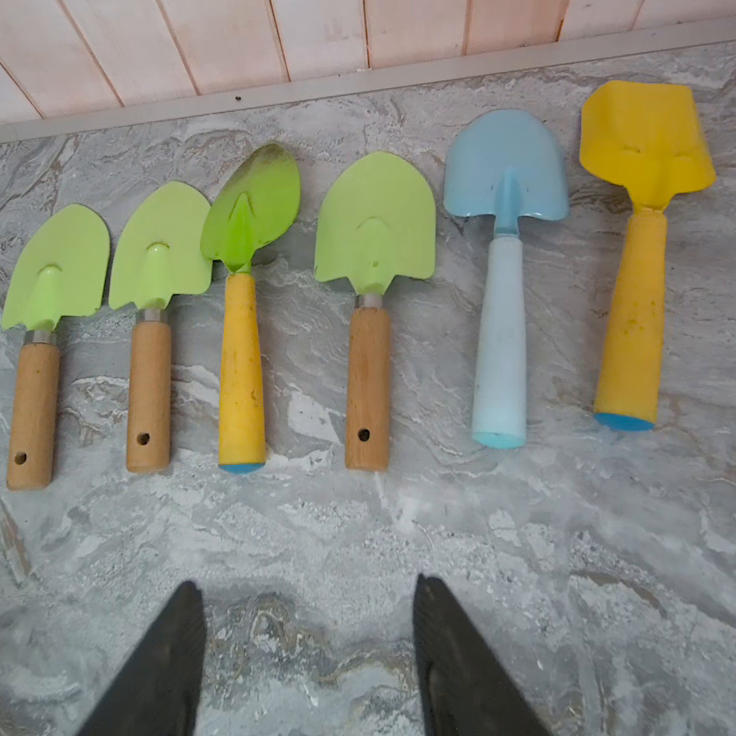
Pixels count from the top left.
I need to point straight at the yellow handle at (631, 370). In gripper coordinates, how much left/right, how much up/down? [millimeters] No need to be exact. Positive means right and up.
(146, -29)
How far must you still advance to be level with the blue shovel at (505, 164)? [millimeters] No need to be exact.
232
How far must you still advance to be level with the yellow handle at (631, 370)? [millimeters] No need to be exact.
135
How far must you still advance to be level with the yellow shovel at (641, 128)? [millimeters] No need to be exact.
226
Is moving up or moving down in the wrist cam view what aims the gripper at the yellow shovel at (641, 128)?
up
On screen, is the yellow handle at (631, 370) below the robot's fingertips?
no
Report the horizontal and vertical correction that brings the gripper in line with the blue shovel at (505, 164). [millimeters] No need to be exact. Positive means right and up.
(108, 42)
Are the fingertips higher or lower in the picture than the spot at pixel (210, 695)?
higher
